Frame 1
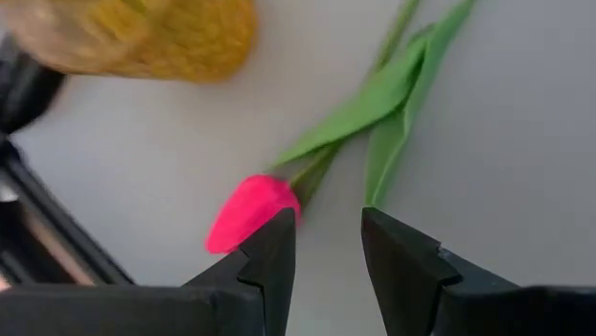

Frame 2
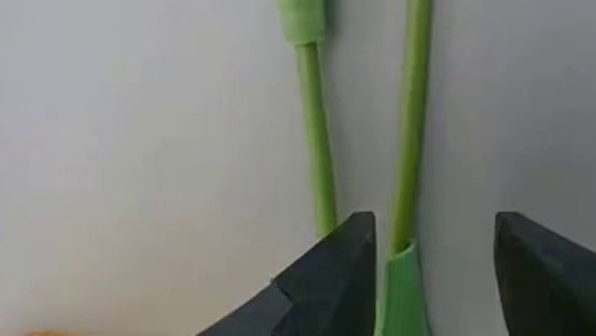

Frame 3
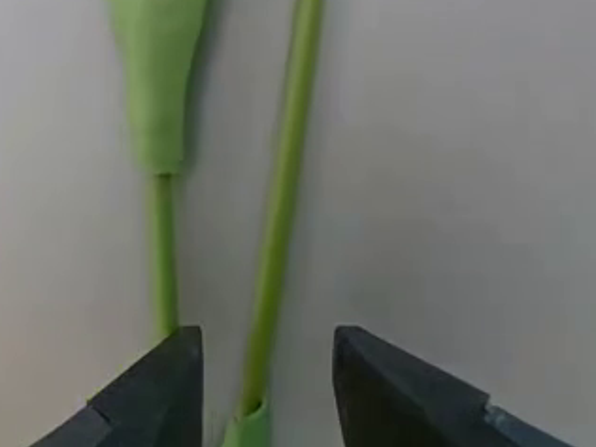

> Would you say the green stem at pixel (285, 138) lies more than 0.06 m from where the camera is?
yes
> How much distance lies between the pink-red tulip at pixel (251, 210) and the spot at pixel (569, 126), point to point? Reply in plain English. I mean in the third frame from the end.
The segment joining the pink-red tulip at pixel (251, 210) and the spot at pixel (569, 126) has a length of 0.141 m.
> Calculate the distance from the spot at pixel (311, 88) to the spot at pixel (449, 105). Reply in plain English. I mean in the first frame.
The estimated distance from the spot at pixel (449, 105) to the spot at pixel (311, 88) is 0.063 m.
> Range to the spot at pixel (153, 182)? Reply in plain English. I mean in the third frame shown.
The distance between the lens and the spot at pixel (153, 182) is 0.110 m.
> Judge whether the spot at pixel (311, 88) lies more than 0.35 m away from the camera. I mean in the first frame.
no
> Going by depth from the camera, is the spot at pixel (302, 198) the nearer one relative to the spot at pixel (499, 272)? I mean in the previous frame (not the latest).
no
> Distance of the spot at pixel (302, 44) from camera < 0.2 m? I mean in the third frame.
yes
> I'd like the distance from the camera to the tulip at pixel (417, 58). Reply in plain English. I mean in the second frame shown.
The distance from the camera to the tulip at pixel (417, 58) comes out to 0.110 m.
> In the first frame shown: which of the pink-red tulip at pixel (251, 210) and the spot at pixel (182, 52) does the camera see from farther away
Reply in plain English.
As for the pink-red tulip at pixel (251, 210) and the spot at pixel (182, 52), the farther away is the pink-red tulip at pixel (251, 210).
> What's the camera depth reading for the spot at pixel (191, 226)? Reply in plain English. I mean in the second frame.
The spot at pixel (191, 226) sits 0.140 m from the camera.
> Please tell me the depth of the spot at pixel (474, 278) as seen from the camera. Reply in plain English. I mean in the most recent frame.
The spot at pixel (474, 278) sits 0.116 m from the camera.
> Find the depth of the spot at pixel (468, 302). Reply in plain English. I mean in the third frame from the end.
Along the camera's viewing axis, the spot at pixel (468, 302) is 0.049 m out.
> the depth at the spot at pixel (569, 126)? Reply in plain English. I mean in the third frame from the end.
From the look of it, the spot at pixel (569, 126) is 0.127 m from the camera.
